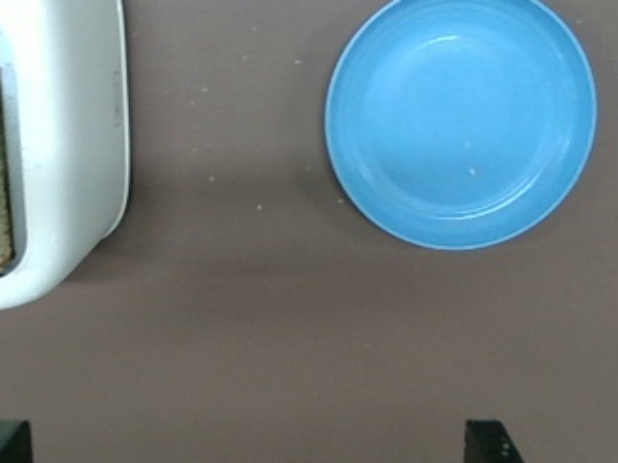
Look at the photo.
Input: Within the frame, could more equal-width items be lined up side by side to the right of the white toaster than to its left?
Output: yes
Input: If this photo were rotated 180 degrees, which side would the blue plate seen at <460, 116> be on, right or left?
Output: left
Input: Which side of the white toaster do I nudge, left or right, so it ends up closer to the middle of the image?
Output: left
